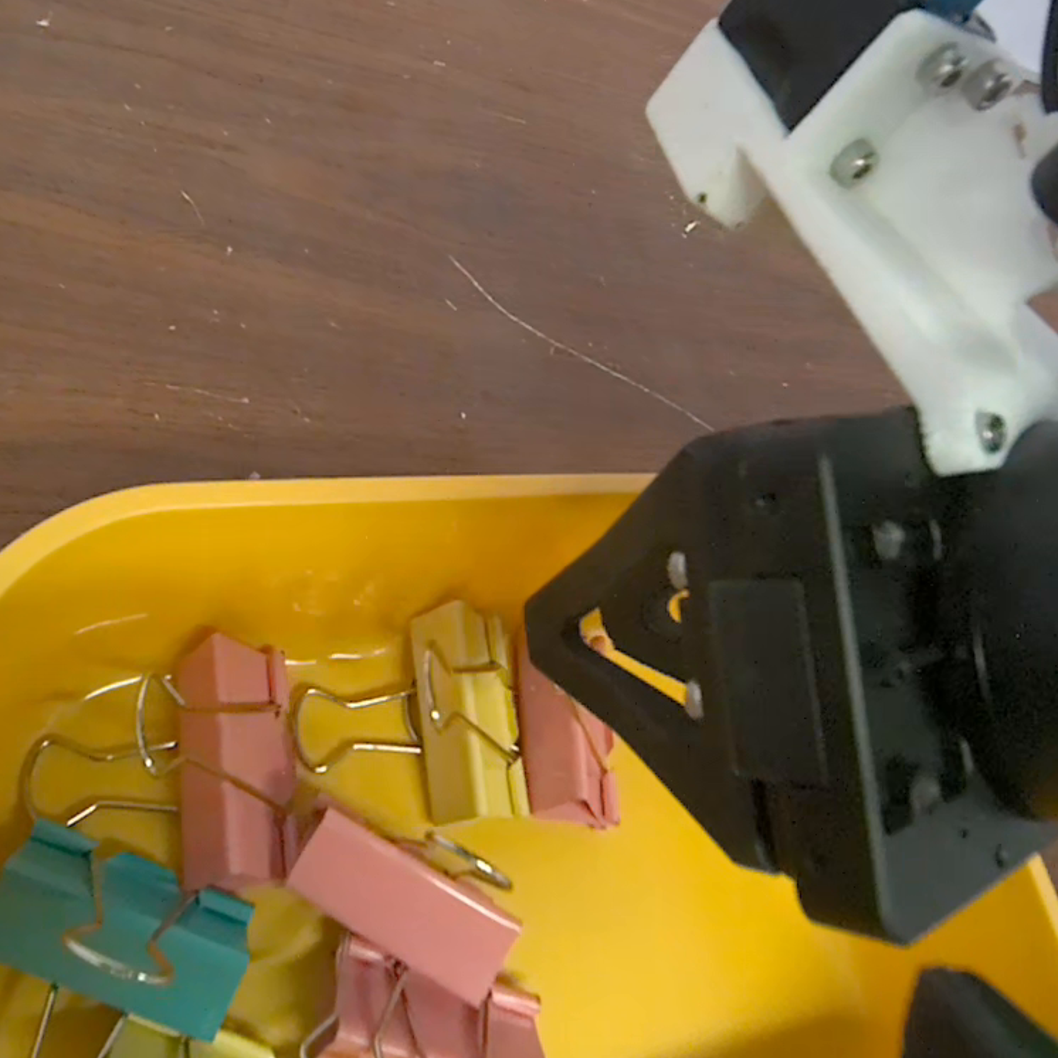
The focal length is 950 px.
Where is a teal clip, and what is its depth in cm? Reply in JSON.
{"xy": [92, 919], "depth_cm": 19.0}
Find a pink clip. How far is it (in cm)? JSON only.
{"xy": [358, 878], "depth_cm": 20.9}
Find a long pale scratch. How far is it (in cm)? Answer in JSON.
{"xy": [451, 257], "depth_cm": 34.6}
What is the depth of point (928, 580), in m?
0.137
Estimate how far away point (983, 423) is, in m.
0.140
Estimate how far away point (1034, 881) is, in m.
0.228
